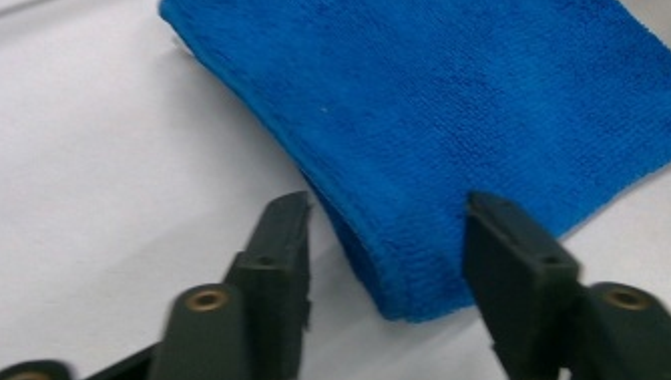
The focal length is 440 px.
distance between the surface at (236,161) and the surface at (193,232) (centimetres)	2.7
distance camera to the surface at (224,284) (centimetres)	6.9
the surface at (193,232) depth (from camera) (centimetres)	13.3
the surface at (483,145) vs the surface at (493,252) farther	surface at (483,145)
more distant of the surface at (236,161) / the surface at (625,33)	surface at (625,33)
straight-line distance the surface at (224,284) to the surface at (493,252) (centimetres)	4.9
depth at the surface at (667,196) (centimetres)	15.4
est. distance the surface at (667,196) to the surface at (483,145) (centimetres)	7.6
